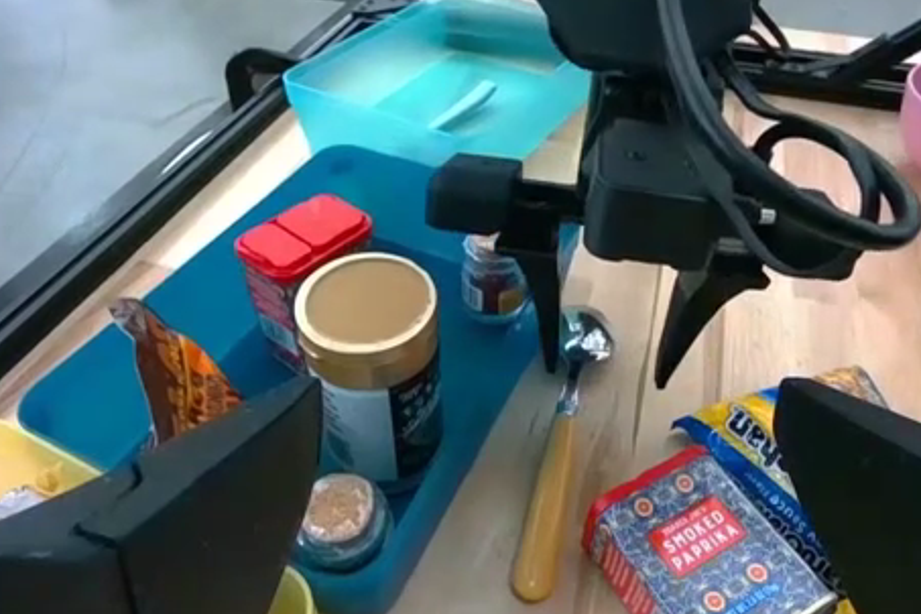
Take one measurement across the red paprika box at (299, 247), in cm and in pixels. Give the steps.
Real size: about 8.2 cm
Endpoints: (260, 325), (325, 196)
Size in pixels = sqrt((325 - 260)^2 + (325 - 196)^2) = 144 px
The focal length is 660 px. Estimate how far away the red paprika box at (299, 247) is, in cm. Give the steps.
Depth = focal length * real size / size in pixels = 660 * 8.2 / 144 = 37.6 cm
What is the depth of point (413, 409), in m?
0.290
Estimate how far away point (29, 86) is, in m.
2.614
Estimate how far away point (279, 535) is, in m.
0.090
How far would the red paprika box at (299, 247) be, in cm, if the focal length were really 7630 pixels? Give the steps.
Depth = focal length * real size / size in pixels = 7630 * 8.2 / 144 = 434.5 cm
